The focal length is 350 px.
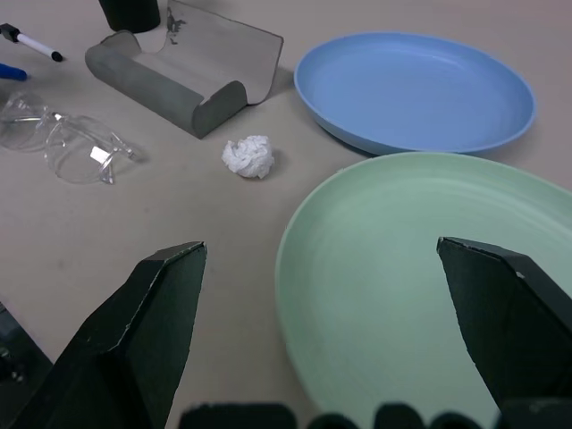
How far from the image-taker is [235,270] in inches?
7.82

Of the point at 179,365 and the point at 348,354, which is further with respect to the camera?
the point at 348,354

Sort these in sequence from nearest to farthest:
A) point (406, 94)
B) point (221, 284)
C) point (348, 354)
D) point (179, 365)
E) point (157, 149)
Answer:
point (179, 365)
point (348, 354)
point (221, 284)
point (157, 149)
point (406, 94)

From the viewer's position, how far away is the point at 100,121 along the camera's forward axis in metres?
0.293

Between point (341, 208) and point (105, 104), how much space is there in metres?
0.235

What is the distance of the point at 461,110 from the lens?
11.81 inches

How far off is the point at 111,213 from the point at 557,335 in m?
0.231

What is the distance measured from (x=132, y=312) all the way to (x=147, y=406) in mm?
17

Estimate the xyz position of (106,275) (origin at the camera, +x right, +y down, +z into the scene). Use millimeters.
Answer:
(-99, 35, 199)

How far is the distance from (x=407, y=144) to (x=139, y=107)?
0.226 meters

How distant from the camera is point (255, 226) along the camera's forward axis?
21.9 cm

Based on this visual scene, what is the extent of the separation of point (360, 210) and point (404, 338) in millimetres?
80

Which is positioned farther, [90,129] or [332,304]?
[90,129]

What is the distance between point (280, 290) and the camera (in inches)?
6.64

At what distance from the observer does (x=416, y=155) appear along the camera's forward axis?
0.224m

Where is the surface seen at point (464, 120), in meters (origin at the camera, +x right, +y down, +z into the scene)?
(0.152, -0.078, 0.290)

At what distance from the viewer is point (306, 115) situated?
294 mm

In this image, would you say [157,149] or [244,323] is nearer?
[244,323]

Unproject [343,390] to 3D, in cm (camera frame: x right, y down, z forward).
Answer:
(2.8, 7.8, 15.5)

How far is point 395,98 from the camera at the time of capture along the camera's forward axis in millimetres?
310

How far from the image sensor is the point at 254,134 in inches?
10.98

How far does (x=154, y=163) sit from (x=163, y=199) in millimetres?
39

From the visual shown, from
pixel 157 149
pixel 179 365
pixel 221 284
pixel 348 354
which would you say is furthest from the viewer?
pixel 157 149
